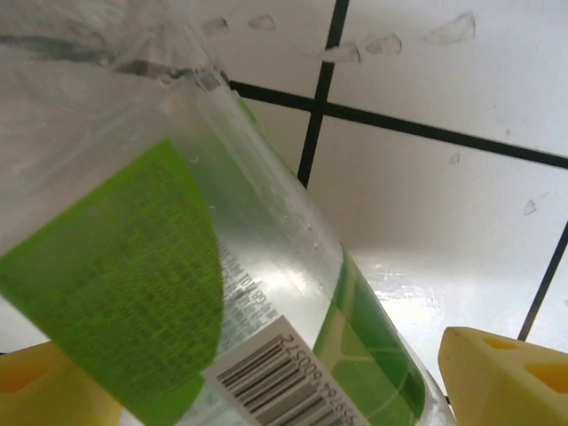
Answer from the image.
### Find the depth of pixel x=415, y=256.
12.2 cm.

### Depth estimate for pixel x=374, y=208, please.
11.5 cm.

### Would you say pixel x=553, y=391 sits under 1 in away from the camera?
No.

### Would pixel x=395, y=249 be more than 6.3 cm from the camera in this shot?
Yes.

